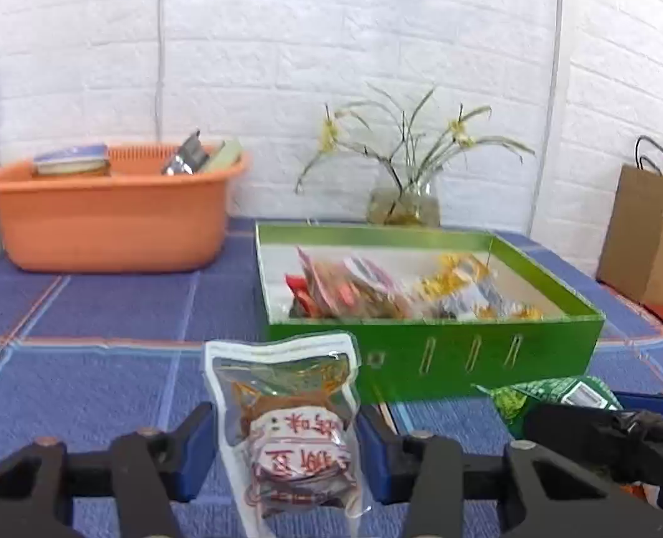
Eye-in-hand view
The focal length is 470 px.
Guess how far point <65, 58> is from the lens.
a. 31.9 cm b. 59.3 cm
b
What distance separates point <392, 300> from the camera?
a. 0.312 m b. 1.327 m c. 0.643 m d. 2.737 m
a
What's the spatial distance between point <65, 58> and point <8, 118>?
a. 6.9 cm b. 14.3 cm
b
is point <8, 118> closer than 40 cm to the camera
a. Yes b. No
b
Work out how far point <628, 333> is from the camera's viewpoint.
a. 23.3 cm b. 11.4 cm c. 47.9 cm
c
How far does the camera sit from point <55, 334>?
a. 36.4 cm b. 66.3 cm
a
